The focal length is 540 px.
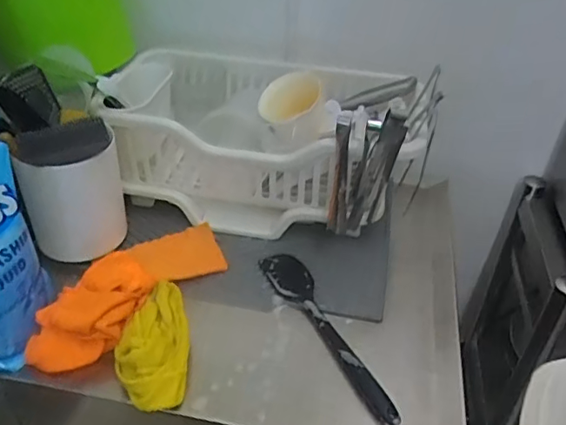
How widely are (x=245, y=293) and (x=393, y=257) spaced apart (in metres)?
0.241

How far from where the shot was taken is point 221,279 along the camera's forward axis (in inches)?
26.92

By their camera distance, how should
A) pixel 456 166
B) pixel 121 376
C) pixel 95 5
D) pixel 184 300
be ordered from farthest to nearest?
pixel 456 166
pixel 95 5
pixel 184 300
pixel 121 376

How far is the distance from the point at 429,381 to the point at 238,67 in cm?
52.0

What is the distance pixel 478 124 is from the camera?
34.81 inches

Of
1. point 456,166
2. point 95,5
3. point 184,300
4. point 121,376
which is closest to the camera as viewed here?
point 121,376

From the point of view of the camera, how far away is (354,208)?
0.699 meters

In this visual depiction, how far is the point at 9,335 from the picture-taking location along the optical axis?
555 mm

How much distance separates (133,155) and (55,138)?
0.175 meters

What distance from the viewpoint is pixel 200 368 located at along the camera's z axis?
57.4 centimetres

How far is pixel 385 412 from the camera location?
0.542 meters

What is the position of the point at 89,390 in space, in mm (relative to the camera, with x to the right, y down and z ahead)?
(-199, 183, 558)

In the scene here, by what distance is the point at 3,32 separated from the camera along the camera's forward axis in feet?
2.383

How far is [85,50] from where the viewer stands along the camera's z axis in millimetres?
760

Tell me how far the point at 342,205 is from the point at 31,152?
35.4cm

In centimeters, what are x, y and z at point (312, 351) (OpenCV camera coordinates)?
(3.2, 15.2, 59.7)

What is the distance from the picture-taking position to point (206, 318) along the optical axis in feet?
2.072

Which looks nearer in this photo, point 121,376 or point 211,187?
point 121,376

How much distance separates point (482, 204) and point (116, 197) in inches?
26.80

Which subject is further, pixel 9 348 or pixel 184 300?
pixel 184 300

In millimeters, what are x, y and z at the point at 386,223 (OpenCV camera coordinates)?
(152, 16, 801)

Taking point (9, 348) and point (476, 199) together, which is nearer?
point (9, 348)

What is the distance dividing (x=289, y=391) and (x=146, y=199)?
0.348m
